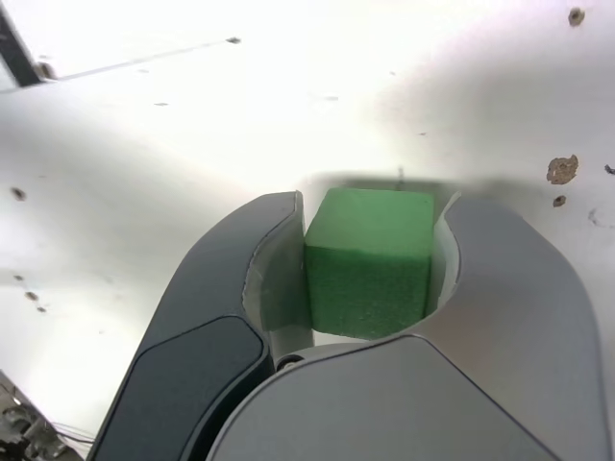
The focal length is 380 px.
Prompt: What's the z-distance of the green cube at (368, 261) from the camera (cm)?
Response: 11.9 cm

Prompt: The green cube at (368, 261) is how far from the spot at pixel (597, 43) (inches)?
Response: 4.3 in

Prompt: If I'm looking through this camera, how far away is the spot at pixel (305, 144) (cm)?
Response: 17.8 cm

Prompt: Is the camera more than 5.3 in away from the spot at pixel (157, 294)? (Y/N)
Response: Y

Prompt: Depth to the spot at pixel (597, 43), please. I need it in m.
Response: 0.127 m

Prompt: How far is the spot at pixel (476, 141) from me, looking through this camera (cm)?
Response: 15.5 cm

